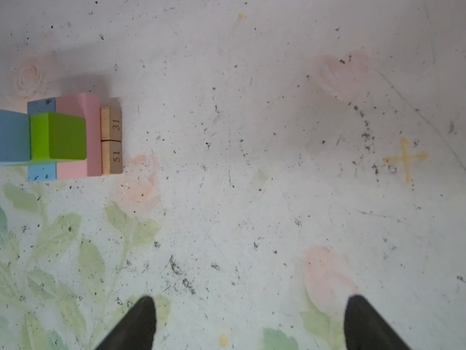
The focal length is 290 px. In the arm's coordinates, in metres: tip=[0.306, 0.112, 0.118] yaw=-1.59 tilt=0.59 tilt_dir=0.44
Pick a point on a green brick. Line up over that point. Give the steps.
Green brick: pixel (58, 136)
Spot straight below the gripper: (292, 235)
Error right in the image ≈ -0.147 m
Error up in the image ≈ 0.063 m
Image right, in the arm's axes = (cos(yaw), sin(yaw)) = (cos(-1.59), sin(-1.59)) = (-0.019, -1.000)
Image up, in the arm's axes = (-sin(yaw), cos(yaw)) = (1.000, -0.019)
Move = error right × image right + error up × image up = -0.147 × (-0.019, -1.000) + 0.063 × (1.000, -0.019) = (0.066, 0.146) m
Target = tip + move = (0.306, 0.112) + (0.066, 0.146) = (0.372, 0.258) m
Length of the move = √(0.066² + 0.146²) = 0.160 m
Already lined up (within 0.02 m)? 0.160 ≥ 0.02, so no
